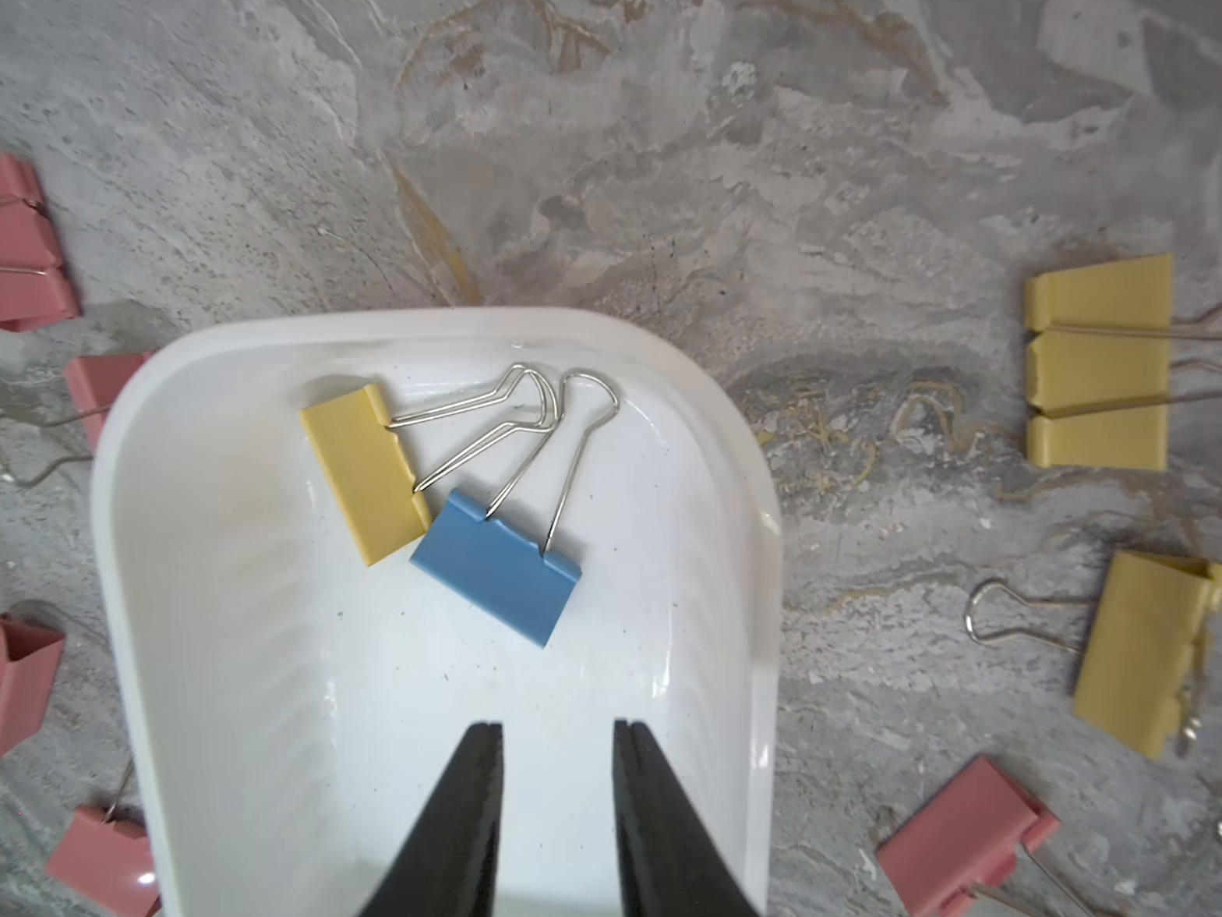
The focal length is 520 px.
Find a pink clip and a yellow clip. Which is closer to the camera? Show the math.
Pink clip: at (18, 660), depth ≈ 20.5 cm
Yellow clip: at (1140, 683), depth ≈ 14.9 cm
Compare the depths: 14.9 < 20.5
Closer: yellow clip
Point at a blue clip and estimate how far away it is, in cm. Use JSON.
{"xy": [517, 579], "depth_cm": 17.0}
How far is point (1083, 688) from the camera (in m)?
0.160
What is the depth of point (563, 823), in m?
0.197
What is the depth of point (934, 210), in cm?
14.8
